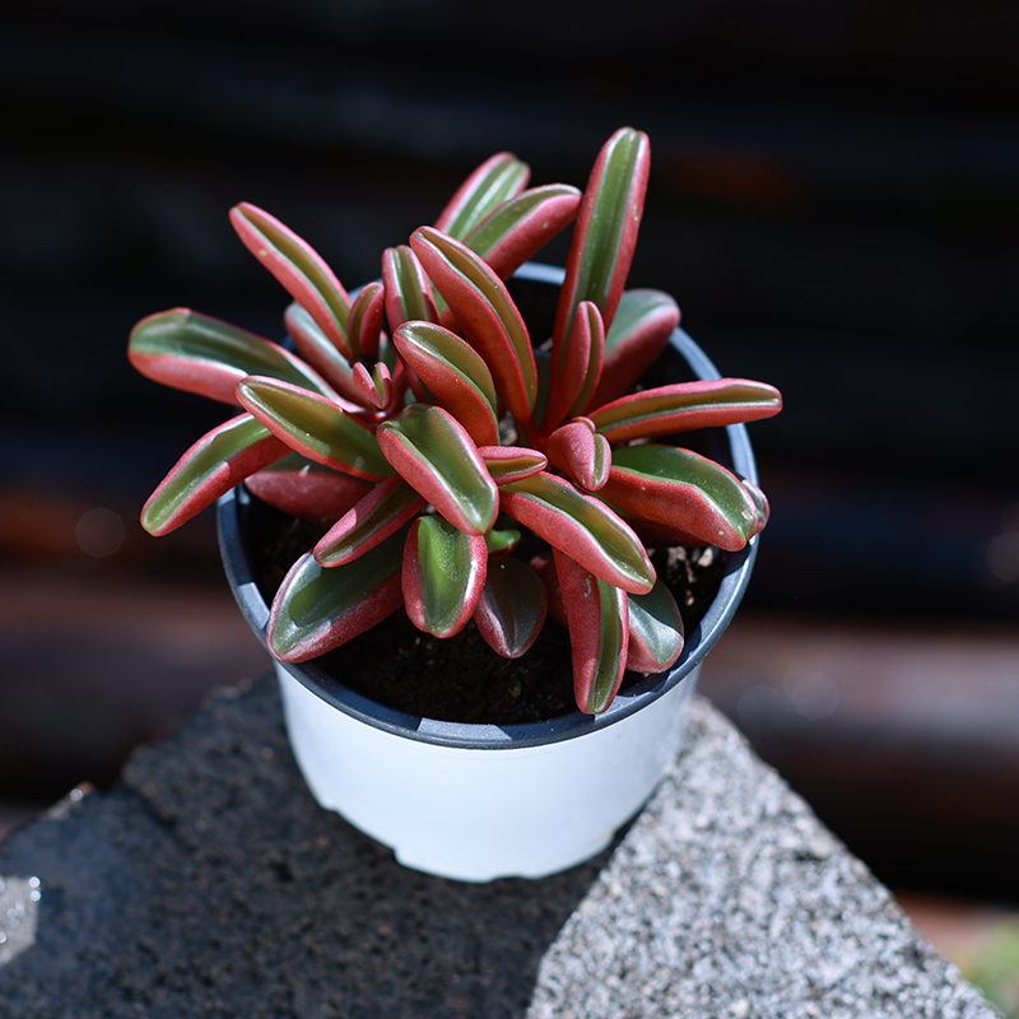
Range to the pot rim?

approx. 10.2 in

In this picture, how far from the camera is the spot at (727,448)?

approx. 11.5 in

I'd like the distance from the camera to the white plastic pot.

approx. 10.9 in

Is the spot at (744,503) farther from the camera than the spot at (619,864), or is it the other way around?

the spot at (619,864)

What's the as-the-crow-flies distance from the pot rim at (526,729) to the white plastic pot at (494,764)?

approx. 0.8 in

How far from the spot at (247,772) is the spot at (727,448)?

approx. 5.4 in

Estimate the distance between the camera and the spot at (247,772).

approx. 13.7 in

